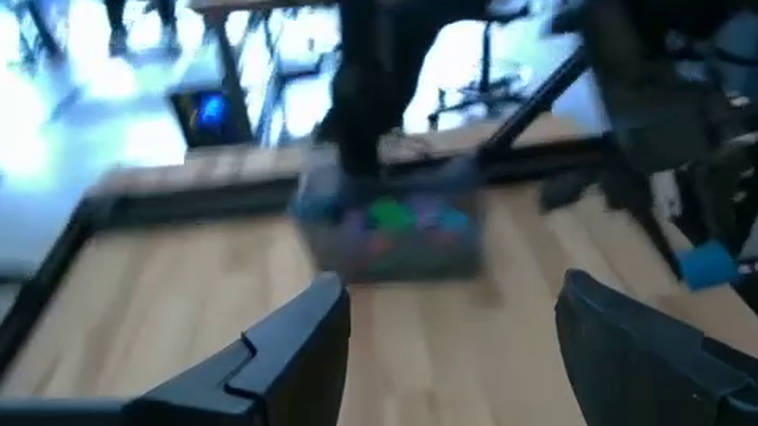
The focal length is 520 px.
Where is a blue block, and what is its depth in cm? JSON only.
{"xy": [708, 265], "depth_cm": 33.8}
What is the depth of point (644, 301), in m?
0.514
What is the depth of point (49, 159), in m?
2.862
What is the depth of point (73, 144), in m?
2.967
